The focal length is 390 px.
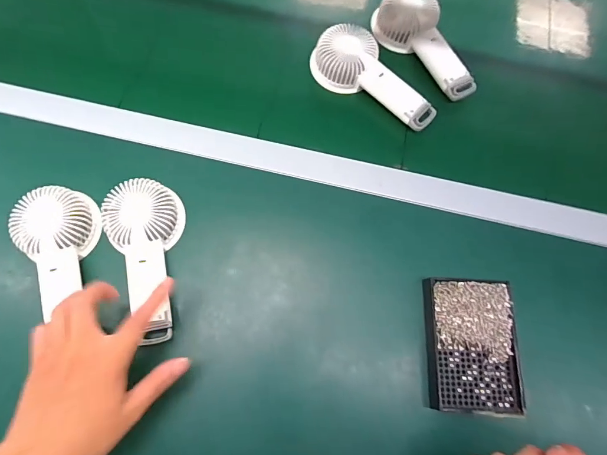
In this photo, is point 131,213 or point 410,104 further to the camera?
point 410,104

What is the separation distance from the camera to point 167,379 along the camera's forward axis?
33.6 cm

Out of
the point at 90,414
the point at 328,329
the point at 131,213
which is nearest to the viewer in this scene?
the point at 90,414

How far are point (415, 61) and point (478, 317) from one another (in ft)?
1.162

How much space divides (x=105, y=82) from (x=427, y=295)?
50.4cm

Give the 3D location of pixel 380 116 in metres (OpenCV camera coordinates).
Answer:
(0.101, -0.148, 0.518)

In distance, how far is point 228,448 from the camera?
16.17 inches

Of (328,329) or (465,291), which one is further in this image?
(328,329)

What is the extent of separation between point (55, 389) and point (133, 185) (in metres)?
0.217

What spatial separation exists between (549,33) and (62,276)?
2.365 ft

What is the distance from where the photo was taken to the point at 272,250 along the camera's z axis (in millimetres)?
727

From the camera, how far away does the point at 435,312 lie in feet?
1.413

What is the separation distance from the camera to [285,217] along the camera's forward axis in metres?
0.719

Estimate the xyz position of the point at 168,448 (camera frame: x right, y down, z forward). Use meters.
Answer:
(-0.140, 0.229, 0.390)

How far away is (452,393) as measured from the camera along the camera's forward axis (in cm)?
40.9

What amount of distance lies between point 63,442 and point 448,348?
366 mm

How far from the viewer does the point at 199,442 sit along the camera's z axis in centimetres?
40.3

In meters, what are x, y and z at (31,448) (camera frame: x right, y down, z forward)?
(-0.201, 0.163, 0.272)

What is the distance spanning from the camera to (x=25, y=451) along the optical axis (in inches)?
10.65

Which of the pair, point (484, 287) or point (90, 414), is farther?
point (484, 287)

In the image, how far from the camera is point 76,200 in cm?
41.1

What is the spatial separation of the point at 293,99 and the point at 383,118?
0.122 m

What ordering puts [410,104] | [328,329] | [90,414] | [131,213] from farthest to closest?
[328,329] → [410,104] → [131,213] → [90,414]
